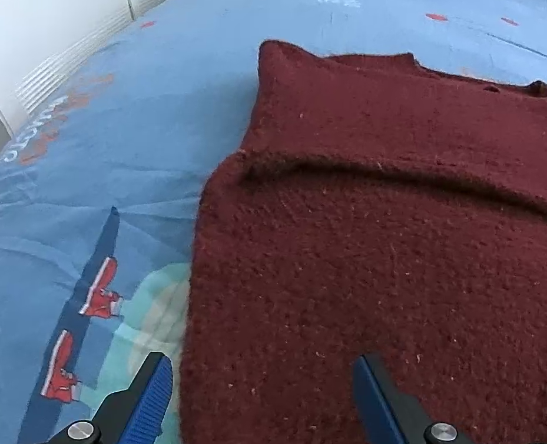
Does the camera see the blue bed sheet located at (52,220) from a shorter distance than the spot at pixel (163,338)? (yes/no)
No.
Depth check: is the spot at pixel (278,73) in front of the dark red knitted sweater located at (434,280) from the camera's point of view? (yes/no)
No.
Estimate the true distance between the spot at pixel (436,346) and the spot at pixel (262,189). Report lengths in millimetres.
151 mm.
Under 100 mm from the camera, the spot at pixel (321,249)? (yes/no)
No.
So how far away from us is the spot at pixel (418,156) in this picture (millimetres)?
243 mm.
